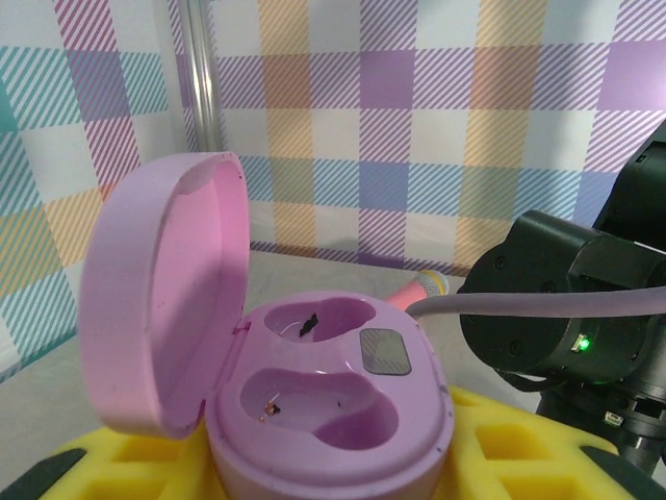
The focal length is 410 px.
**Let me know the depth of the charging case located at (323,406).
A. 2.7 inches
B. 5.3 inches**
A

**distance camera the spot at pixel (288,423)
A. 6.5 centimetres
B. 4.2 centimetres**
A

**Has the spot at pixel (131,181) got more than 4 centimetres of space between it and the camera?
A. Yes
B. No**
A

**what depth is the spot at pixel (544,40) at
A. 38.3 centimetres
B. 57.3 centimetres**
B

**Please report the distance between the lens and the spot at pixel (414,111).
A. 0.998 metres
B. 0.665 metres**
B

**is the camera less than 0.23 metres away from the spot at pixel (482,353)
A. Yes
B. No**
A

